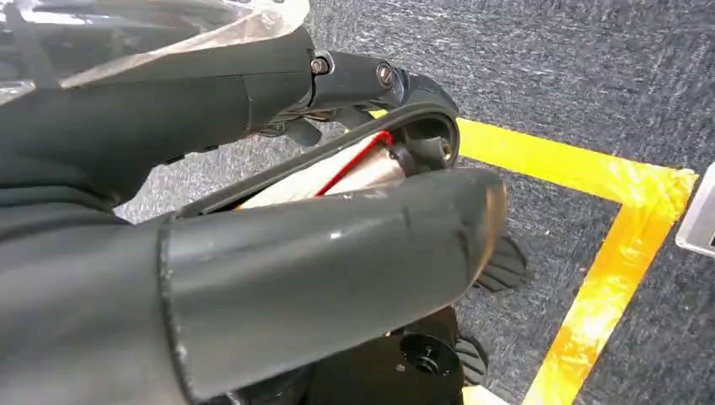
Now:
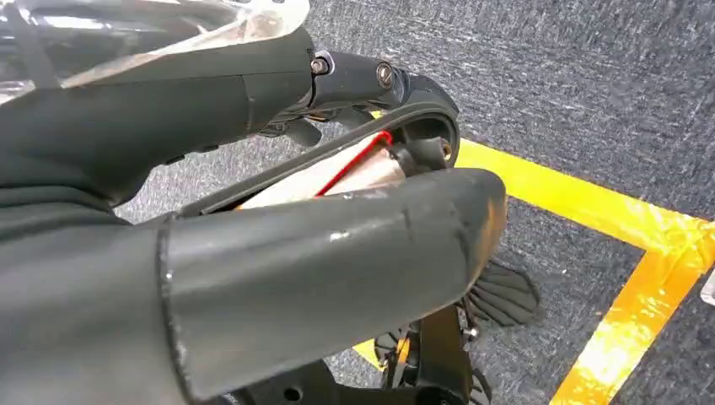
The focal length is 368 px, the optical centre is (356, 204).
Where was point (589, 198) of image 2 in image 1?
[565, 159]
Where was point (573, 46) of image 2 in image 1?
[539, 13]
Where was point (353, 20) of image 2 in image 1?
[327, 8]
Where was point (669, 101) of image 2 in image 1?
[632, 58]
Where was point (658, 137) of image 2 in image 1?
[625, 94]
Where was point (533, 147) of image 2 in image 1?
[508, 115]
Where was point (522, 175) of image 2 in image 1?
[500, 143]
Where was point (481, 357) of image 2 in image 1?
[475, 325]
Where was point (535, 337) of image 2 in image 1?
[525, 300]
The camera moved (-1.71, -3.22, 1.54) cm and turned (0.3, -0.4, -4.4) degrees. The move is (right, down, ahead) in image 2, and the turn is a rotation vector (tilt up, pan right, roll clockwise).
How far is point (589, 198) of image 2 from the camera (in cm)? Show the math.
In image 1: (565, 159)
Lens distortion: small
Without the rotation = (565, 159) rotated by (-0.3, 0.4, 4.4) degrees = (571, 177)
Disparity in y = 177 - 198 = -21 px
Pixels from centre = 177 - 204 = -27 px
Depth = (focal length · move down - pixels from centre · move ahead) / disparity = (368 · (-3.22) - (-27) · 1.54) / (-21) = (-1184.96 - (-41.58)) / (-21) = -1143.38 / (-21) = 54.4 cm
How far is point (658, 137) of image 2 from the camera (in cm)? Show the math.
In image 1: (625, 94)
Lens distortion: small
Without the rotation = (625, 94) rotated by (-0.3, 0.4, 4.4) degrees = (636, 117)
Disparity in x = 636 - 658 = -22 px
Pixels from centre = 636 - 356 = 280 px
Depth = (focal length · move right - pixels from centre · move ahead) / disparity = (368 · (-1.71) - 280 · 1.54) / (-22) = (-629.28 - 431.2) / (-22) = -1060.48 / (-22) = 48.2 cm
